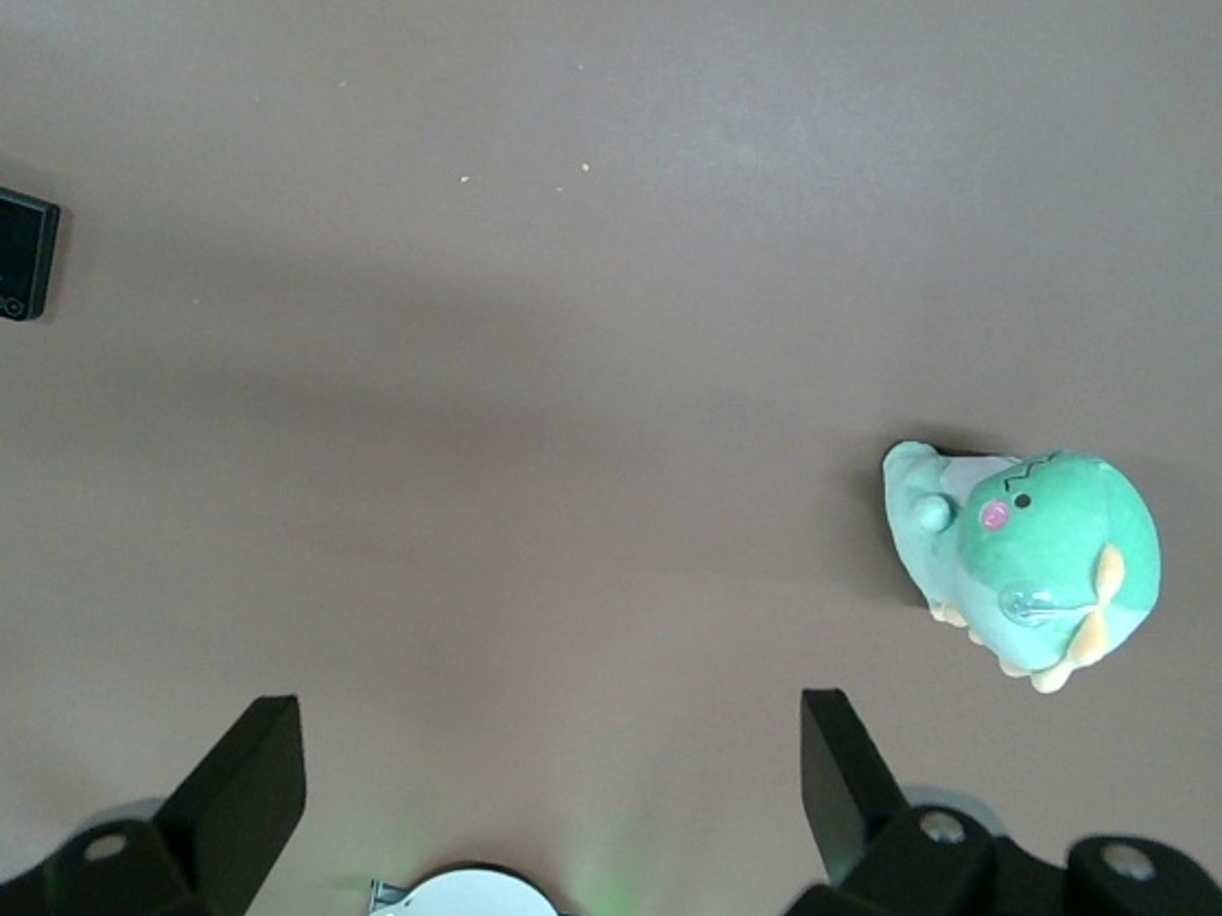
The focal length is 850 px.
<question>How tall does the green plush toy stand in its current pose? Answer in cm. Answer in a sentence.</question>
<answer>In this pose, the height of the green plush toy is 18.2 cm.</answer>
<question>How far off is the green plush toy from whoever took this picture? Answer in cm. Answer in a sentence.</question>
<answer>Looking through the camera, the green plush toy is about 44.0 cm away.</answer>
